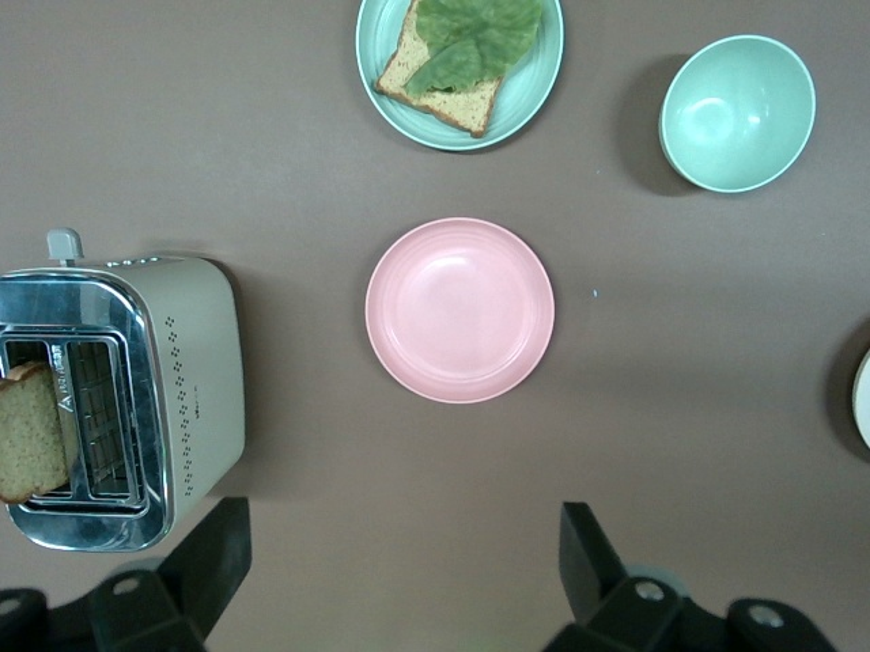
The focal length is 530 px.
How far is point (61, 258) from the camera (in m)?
0.459
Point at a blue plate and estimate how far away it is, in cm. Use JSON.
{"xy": [526, 87], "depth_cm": 51.6}
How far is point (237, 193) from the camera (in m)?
0.564
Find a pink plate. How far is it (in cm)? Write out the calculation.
Pixel: (460, 311)
Opposite edges: (366, 310), (553, 310)
Apparent span = 553 - 366 = 187 px
True span ≈ 20.1 cm
Depth = focal length * true span / apparent span = 530 * 20.1 / 187 = 57.0 cm
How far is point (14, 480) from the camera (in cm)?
42.0
